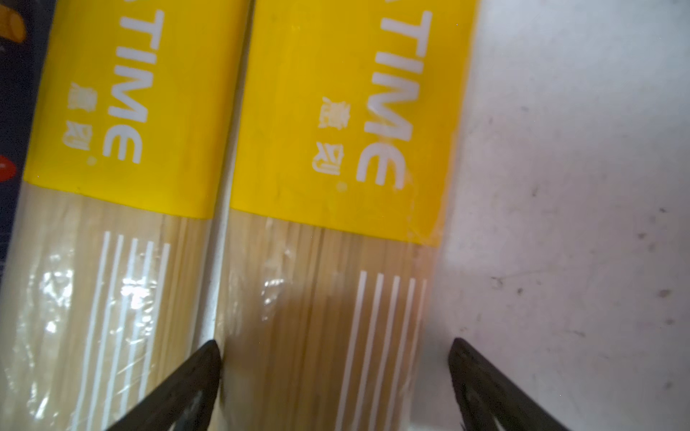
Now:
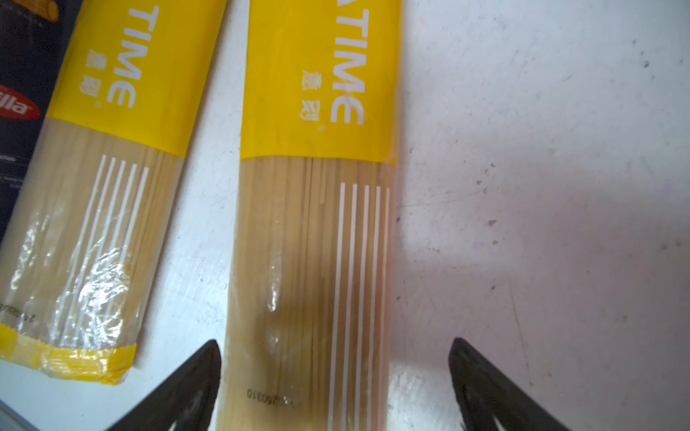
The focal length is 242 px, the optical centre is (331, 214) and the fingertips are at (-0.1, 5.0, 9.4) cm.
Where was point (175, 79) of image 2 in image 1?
[196, 115]
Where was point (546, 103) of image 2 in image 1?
out of view
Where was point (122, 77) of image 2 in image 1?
[121, 119]
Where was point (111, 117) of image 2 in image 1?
[112, 178]
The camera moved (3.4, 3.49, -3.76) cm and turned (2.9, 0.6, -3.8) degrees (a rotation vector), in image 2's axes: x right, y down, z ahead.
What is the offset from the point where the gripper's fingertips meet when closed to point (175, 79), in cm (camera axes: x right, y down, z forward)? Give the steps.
In image 1: (196, 115)
Lens distortion: small, but non-square pixels can throw off triangulation
Estimated depth ≈ 13.2 cm
Right of the camera ≈ -8.5 cm
Down from the camera ≈ -6.9 cm
Offset = (right, down, depth) − fingertips = (-8.5, -6.9, 13.2) − (-0.1, 5.0, 9.4) = (-8.4, -11.9, 3.8) cm
Would closing now pinch that exact spot? no
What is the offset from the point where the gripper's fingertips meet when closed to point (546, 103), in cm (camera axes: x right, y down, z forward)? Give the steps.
In image 1: out of view, so can't triangulate
Estimated depth ≈ 12.4 cm
Right of the camera ≈ 11.1 cm
Down from the camera ≈ -5.4 cm
Offset = (right, down, depth) − fingertips = (11.1, -5.4, 12.4) − (-0.1, 5.0, 9.4) = (11.2, -10.4, 3.0) cm
Would closing now pinch that exact spot? no
